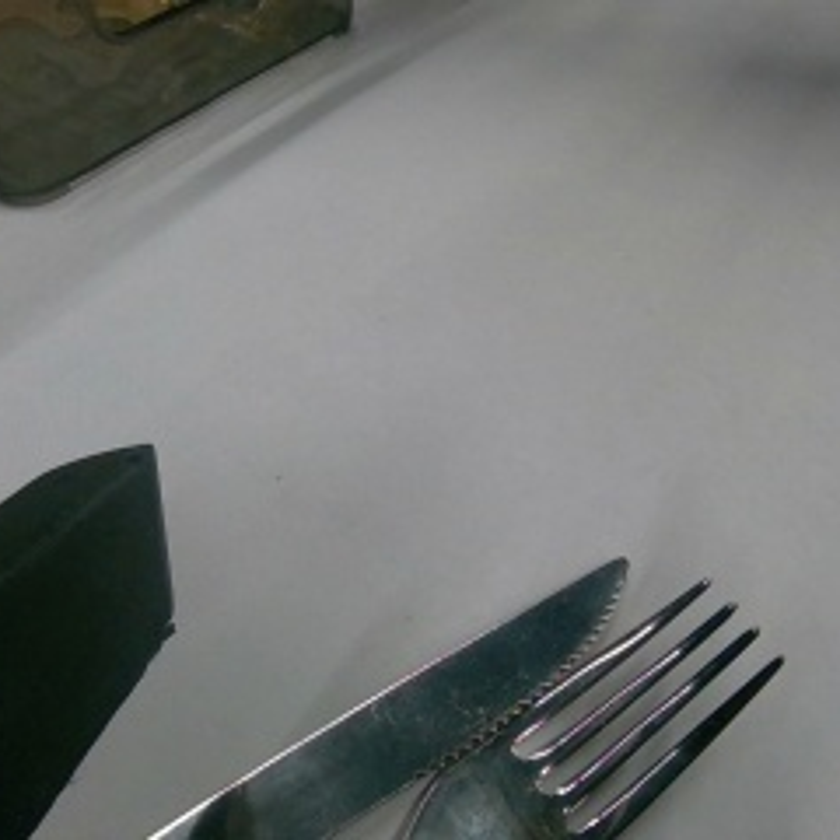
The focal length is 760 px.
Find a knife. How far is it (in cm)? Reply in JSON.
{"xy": [435, 712], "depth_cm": 12.6}
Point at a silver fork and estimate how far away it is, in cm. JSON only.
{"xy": [495, 799], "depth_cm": 11.9}
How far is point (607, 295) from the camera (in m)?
0.202
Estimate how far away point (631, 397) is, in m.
0.180
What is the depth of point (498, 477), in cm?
16.1
